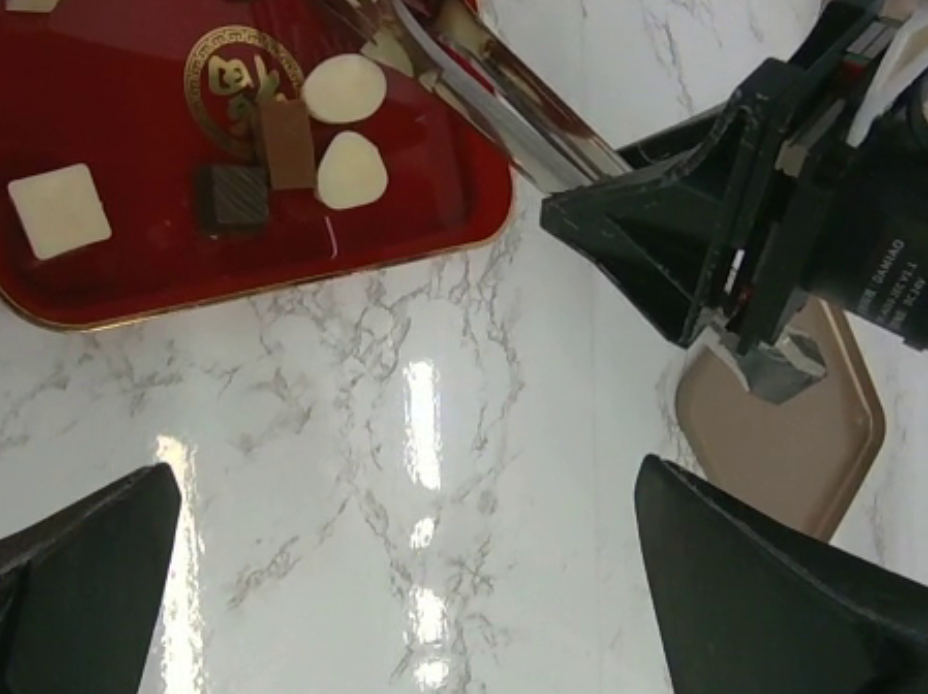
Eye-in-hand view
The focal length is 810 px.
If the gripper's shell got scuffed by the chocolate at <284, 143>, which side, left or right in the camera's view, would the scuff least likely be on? Right
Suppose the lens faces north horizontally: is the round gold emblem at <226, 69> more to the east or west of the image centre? West
